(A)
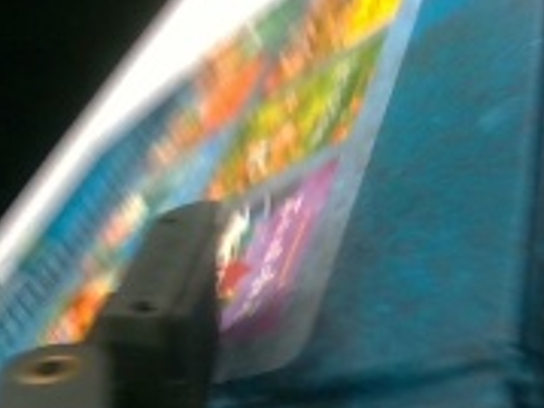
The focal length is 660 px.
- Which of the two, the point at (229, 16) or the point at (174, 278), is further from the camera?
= point at (229, 16)
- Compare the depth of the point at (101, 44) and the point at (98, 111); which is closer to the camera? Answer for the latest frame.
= point at (98, 111)
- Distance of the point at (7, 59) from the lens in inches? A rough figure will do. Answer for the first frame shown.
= 48
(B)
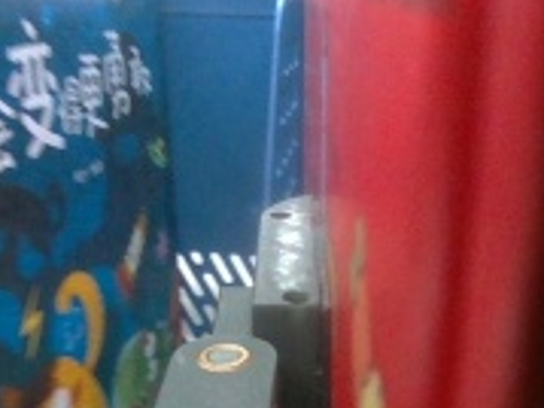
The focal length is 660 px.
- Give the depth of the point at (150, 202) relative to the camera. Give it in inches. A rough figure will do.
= 12
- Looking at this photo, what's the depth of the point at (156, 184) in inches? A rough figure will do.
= 13
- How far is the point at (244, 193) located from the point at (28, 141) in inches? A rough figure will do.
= 6
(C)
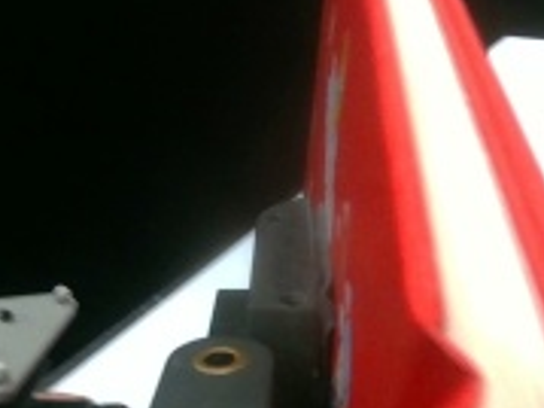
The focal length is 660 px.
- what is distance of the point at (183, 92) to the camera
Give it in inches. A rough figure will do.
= 44
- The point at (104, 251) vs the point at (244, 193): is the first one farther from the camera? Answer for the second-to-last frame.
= No.
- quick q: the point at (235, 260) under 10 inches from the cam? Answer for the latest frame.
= No.
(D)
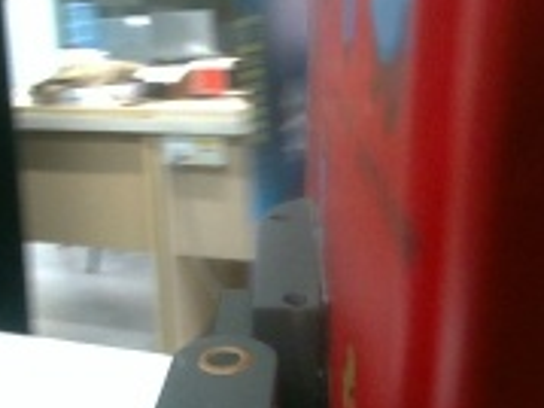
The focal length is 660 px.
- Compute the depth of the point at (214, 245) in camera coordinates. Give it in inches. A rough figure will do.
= 74
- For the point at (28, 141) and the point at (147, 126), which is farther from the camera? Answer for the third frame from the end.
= point at (147, 126)
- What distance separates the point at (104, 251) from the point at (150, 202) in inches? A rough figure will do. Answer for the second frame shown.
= 2
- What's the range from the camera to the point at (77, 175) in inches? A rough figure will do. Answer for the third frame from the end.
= 9
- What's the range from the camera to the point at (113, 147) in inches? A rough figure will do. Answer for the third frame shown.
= 42
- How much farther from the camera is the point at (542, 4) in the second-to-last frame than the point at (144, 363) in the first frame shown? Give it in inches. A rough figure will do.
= 54
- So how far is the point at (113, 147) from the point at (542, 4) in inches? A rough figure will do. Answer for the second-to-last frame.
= 39
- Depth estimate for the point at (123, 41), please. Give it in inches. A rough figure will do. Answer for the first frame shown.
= 53
